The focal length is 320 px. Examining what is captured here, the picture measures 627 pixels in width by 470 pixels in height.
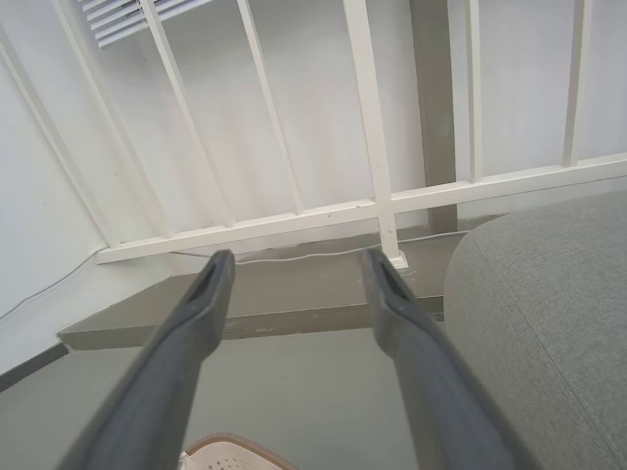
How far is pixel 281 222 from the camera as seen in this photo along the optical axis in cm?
79.1

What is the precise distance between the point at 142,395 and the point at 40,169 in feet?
3.309

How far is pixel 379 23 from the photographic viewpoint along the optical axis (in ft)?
2.632

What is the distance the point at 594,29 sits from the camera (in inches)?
28.85

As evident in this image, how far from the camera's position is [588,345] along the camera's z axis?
0.255 m

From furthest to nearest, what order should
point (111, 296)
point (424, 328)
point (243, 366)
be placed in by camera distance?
point (111, 296), point (243, 366), point (424, 328)

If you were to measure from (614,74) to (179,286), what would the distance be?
1286mm

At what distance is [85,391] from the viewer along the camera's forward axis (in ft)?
2.506

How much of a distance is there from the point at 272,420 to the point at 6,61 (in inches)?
39.33

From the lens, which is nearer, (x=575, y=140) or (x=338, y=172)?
(x=575, y=140)

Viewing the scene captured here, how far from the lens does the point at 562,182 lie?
2.256 ft

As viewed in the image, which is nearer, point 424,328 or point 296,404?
point 424,328

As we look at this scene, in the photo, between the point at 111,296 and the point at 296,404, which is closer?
the point at 296,404

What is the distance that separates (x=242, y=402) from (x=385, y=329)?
0.667m

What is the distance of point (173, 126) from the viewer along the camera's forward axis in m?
0.955

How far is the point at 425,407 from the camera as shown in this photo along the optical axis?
66mm

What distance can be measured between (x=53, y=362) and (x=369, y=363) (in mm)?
942

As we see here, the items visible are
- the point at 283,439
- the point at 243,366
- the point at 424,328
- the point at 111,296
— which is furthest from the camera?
the point at 111,296

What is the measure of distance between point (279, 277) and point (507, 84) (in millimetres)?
751

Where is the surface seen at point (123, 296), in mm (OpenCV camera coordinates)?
(-619, 200, 989)

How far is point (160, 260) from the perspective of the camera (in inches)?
40.74

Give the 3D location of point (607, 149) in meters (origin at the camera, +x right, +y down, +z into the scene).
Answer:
(0.762, -0.223, 0.864)

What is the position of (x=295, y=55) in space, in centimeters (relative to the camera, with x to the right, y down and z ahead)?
(-4.7, -47.8, 84.4)
